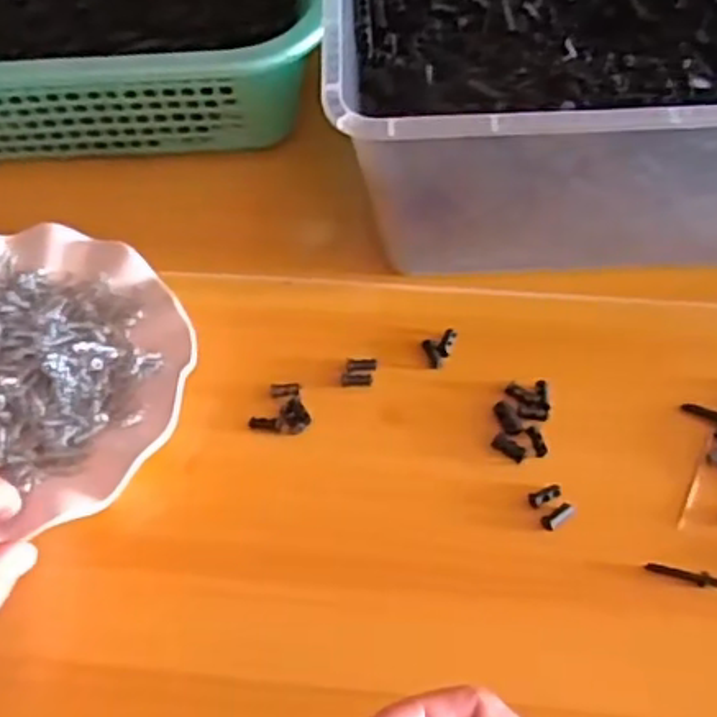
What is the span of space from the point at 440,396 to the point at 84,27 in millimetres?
332

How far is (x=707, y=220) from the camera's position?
479mm

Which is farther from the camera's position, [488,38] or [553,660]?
[488,38]

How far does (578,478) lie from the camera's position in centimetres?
45.7

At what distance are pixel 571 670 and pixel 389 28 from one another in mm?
353

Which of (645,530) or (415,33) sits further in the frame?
(415,33)

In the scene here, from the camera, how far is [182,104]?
523mm

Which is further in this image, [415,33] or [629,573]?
[415,33]

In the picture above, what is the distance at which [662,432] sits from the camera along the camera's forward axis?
46.8 cm

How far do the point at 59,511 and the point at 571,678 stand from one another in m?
0.26

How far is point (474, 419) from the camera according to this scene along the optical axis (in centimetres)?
47.5

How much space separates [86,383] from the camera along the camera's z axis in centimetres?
47.4

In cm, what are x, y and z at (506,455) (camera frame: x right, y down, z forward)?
(7.5, 4.9, 46.5)

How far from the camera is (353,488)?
0.47m

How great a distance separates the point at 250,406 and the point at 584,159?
20.7 centimetres

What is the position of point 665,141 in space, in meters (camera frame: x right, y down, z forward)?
(0.138, -0.097, 0.412)

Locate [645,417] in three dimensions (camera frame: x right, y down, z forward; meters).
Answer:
(0.149, 0.031, 0.473)

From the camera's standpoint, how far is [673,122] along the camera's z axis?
0.39m

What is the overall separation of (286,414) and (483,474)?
10.7cm

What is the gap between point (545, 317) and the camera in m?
0.50

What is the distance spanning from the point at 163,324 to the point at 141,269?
3.9 centimetres
